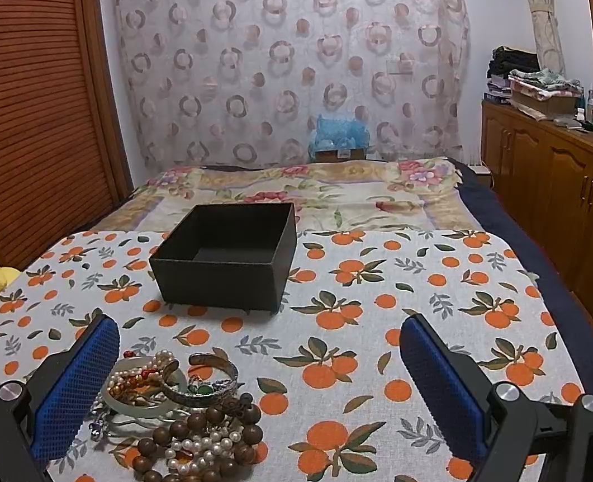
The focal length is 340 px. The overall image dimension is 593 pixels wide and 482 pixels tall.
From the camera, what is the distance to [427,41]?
5.748 feet

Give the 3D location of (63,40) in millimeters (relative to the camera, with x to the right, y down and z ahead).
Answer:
(-875, -768, 929)

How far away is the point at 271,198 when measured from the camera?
4.353 ft

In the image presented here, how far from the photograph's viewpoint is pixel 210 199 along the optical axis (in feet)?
4.481

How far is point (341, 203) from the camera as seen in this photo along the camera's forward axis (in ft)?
4.007

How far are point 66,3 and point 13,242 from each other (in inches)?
37.76

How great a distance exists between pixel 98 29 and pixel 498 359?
8.425 feet

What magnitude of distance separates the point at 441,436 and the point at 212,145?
2277mm

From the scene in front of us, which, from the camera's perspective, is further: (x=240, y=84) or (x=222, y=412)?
(x=240, y=84)

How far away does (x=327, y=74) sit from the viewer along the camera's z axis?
1.966 metres

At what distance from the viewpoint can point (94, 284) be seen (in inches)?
15.18

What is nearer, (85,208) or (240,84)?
(85,208)

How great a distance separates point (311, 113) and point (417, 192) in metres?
1.108

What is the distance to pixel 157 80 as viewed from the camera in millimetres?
2009

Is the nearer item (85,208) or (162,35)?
(85,208)

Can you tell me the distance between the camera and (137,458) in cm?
18.2

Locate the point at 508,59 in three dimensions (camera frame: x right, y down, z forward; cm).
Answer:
(130.4, -104.3, 156.2)
